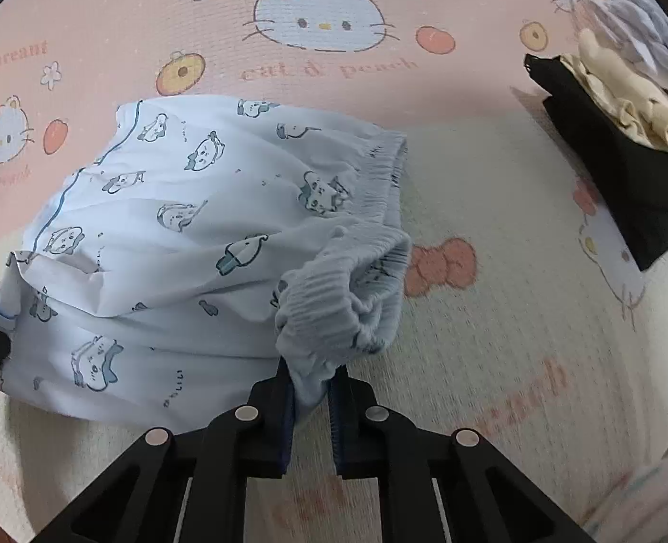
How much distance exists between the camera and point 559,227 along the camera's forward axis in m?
0.17

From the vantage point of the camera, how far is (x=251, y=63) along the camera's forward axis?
268mm

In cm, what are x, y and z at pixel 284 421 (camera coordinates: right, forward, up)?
(-1.4, 7.7, -4.4)

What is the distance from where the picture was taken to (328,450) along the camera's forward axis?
0.378 ft

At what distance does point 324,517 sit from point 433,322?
0.367ft

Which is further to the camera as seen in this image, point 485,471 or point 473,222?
point 473,222

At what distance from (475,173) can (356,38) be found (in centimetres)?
25.1

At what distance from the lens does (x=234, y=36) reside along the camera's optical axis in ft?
0.85

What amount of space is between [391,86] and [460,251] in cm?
20.9

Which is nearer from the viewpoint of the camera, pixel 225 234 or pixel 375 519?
pixel 375 519

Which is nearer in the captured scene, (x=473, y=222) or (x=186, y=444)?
(x=186, y=444)

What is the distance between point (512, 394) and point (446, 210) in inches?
4.80

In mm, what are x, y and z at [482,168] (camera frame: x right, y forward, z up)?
(120, 204, 82)

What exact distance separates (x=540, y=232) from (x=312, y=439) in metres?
0.20

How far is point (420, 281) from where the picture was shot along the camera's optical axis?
15.9cm

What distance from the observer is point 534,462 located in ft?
0.35

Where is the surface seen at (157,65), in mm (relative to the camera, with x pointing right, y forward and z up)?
(-220, 255, 267)

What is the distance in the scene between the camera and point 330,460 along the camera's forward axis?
0.11 metres

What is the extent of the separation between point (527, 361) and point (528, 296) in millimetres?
40

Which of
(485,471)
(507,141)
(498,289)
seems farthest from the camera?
(507,141)

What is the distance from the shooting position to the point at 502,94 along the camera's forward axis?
26.3 cm

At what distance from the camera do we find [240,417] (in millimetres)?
74

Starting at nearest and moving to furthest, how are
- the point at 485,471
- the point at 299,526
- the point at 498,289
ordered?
the point at 485,471 < the point at 299,526 < the point at 498,289
